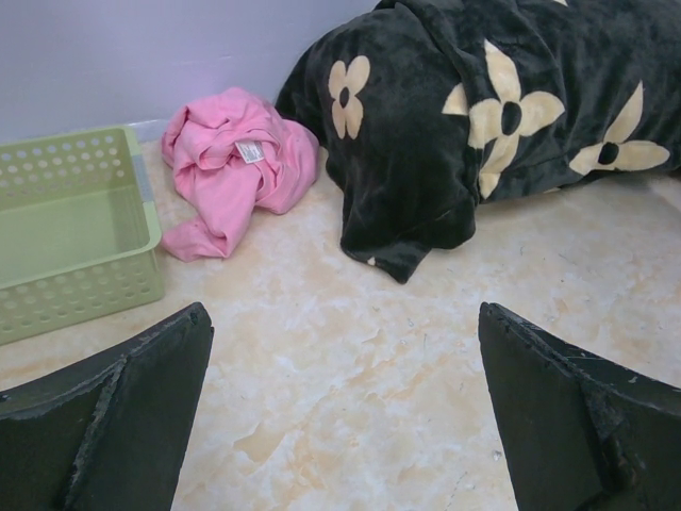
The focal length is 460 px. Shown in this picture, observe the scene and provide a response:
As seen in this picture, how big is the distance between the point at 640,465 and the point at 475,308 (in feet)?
1.432

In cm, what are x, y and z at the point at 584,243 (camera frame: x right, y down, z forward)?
(30.8, -1.5, 57.3)

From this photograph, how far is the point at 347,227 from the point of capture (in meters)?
0.529

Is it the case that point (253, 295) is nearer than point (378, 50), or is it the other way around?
point (253, 295)

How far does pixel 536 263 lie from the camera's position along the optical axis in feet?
1.785

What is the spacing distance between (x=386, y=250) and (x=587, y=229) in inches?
10.98

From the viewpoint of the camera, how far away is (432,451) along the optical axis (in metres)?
0.386

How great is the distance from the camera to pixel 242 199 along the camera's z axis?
0.519 m

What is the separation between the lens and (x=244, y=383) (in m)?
0.415

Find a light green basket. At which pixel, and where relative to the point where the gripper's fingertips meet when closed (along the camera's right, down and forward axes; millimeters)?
(13, 309), offset (-280, 26, 240)

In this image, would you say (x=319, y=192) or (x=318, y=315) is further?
(x=319, y=192)

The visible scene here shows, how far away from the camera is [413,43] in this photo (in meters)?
0.510

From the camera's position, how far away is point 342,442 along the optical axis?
386 millimetres

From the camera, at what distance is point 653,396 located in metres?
0.076

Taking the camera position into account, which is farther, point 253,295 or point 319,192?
point 319,192

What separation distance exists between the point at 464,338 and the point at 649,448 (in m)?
0.412

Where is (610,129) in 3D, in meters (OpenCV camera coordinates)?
(0.342, -0.160, 0.575)

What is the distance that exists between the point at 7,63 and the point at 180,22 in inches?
8.29
